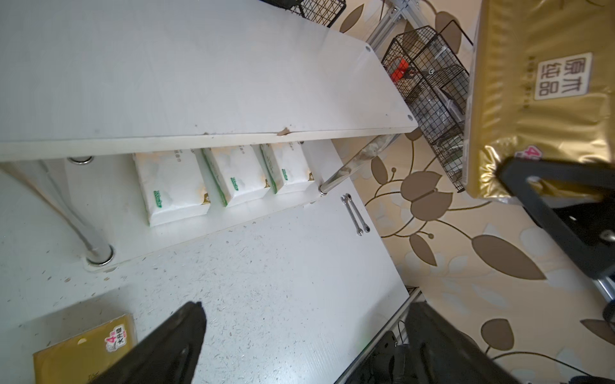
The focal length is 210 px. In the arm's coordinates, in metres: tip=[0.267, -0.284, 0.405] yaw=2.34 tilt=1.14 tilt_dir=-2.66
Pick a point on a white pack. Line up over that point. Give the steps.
White pack: at (176, 196)
Spot straight below the gripper: (266, 321)
Error right in the image ≈ -0.082 m
Error up in the image ≈ 0.173 m
Image right, in the arm's axes = (cos(yaw), sin(yaw)) = (cos(2.34), sin(2.34)) = (-0.696, 0.718)
Image up, in the arm's axes = (-sin(yaw), cos(yaw)) = (-0.718, -0.696)
Move = error right × image right + error up × image up = -0.082 × (-0.696, 0.718) + 0.173 × (-0.718, -0.696) = (-0.067, -0.179) m
Target = tip + move = (0.267, -0.284) + (-0.067, -0.179) = (0.200, -0.463) m
Length of the move = √((-0.067)² + (-0.179)²) = 0.191 m
Lined up before the move (within 0.02 m)? 0.191 ≥ 0.02, so no
